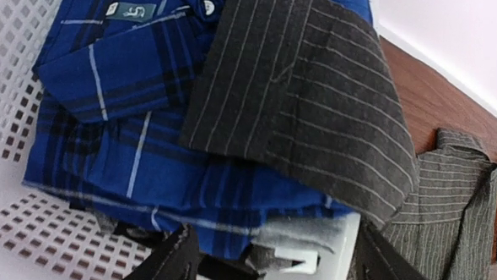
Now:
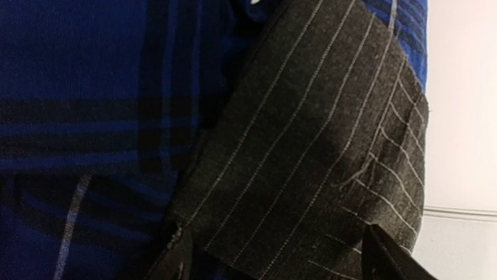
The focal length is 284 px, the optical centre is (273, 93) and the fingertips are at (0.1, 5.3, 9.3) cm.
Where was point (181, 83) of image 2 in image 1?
[180, 61]
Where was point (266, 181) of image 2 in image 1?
[234, 94]
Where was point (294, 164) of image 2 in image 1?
[249, 79]
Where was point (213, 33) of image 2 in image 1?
[189, 35]
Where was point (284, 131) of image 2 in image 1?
[238, 63]
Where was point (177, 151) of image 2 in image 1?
[186, 92]
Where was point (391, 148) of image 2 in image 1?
[319, 50]
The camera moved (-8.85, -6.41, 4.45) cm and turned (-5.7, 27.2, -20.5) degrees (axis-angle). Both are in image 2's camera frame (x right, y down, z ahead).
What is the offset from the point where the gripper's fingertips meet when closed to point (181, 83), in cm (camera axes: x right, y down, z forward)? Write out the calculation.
Same point in image 1: (180, 61)
Lens distortion: small
With the camera's turn undone = (180, 61) rotated by (5.7, -27.2, 20.5) degrees = (17, -56)
Disparity in x = 17 - 181 = -164 px
Pixels from centre = 17 - 273 = -256 px
Depth = (focal length · move right - pixels from centre · move ahead) / disparity = (284 · (-8.85) - (-256) · 4.45) / (-164) = (-2513.4 - (-1139.2)) / (-164) = -1374.2 / (-164) = 8.4 cm
Right of the camera = (x - centre x) · depth / focal length = (181 - 273) · 8.4 / 284 = -2.7 cm
Down from the camera = (y - centre y) · depth / focal length = (83 - 93) · 8.4 / 284 = -0.3 cm
Offset = (right, down, depth) - fingertips = (-2.7, -0.3, 8.4) - (0.1, 5.3, 9.3) = (-2.8, -5.6, -0.9) cm
Between the fingers? no
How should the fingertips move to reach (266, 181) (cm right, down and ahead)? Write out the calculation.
Same point in image 1: (234, 94)
Lens distortion: small
With the camera's turn undone = (234, 94) rotated by (5.7, -27.2, 20.5) degrees = (85, 18)
Disparity in x = 85 - 266 = -181 px
Pixels from centre = 85 - 273 = -188 px
Depth = (focal length · move right - pixels from centre · move ahead) / disparity = (284 · (-8.85) - (-188) · 4.45) / (-181) = (-2513.4 - (-836.6)) / (-181) = -1676.8 / (-181) = 9.3 cm
Right of the camera ≈ -0.3 cm
Down from the camera ≈ 3.0 cm
Offset = (right, down, depth) - fingertips = (-0.3, 3.0, 9.3) - (0.1, 5.3, 9.3) = (-0.4, -2.3, 0.0) cm
Between the fingers? no
